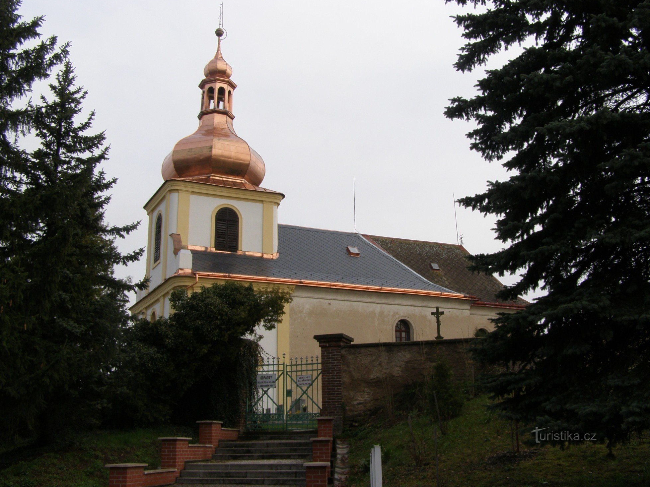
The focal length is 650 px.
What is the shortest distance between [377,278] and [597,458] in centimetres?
1790

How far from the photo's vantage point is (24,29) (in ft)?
39.3

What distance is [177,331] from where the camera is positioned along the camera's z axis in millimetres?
15694

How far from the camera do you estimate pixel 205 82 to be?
30186 millimetres

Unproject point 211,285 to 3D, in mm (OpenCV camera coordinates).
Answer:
(-3864, 1424, 21977)

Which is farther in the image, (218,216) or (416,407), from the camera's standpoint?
(218,216)

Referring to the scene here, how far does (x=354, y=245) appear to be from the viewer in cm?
2964

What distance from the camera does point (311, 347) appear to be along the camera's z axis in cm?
2379

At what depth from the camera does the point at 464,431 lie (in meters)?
11.4

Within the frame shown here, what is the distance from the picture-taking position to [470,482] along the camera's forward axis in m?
8.93

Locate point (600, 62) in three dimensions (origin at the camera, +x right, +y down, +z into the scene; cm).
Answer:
(328, -216, 767)

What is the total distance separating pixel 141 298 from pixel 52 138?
14706 mm

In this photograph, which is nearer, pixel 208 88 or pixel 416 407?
pixel 416 407

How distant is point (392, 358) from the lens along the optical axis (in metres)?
14.8

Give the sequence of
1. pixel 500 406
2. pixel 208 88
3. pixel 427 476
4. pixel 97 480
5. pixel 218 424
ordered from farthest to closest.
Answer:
pixel 208 88 → pixel 218 424 → pixel 97 480 → pixel 427 476 → pixel 500 406

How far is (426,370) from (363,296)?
36.1 feet

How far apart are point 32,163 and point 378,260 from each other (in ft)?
60.4

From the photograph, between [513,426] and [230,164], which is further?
[230,164]

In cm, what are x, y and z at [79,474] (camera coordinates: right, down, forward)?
(-451, 425, 1188)

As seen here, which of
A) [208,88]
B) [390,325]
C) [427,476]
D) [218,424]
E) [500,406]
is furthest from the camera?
[208,88]

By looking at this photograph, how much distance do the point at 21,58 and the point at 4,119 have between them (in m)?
1.30

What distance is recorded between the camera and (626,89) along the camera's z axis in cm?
834

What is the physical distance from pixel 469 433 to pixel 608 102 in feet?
19.6
